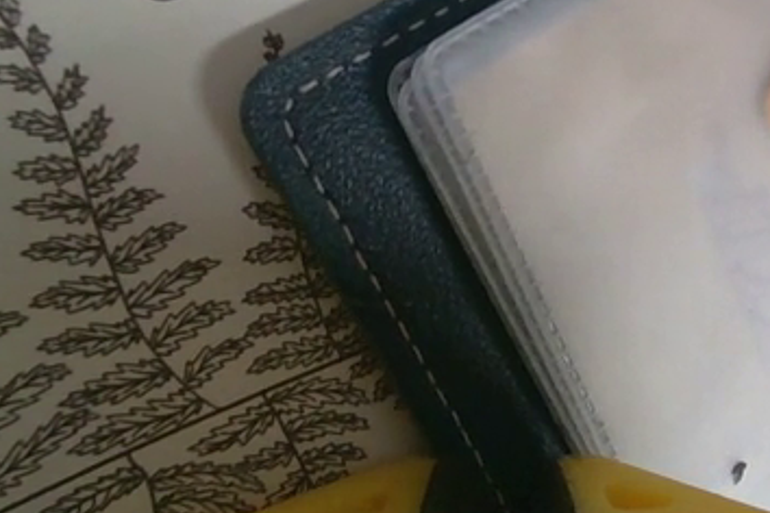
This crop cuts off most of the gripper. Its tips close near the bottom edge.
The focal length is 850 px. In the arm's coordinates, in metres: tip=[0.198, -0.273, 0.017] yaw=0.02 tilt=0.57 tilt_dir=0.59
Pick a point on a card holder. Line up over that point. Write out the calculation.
Card holder: pixel (362, 203)
Spot straight below the gripper: (504, 491)
Offset right in the image ≈ -0.014 m
Offset up in the image ≈ 0.034 m
Image right, in the arm's axes = (cos(yaw), sin(yaw)) = (cos(0.02), sin(0.02)) = (1.000, 0.020)
Image up, in the arm's axes = (-sin(yaw), cos(yaw)) = (-0.020, 1.000)
Move = offset right * image right + offset up * image up = -0.014 * (1.000, 0.020) + 0.034 * (-0.020, 1.000) = (-0.015, 0.034) m
Goal = tip + move = (0.198, -0.273) + (-0.015, 0.034) = (0.183, -0.239) m
Distance to move = sqrt((-0.015)^2 + 0.034^2) = 0.037 m
Lined up before moving (within 0.02 m)? 0.037 >= 0.02, so no
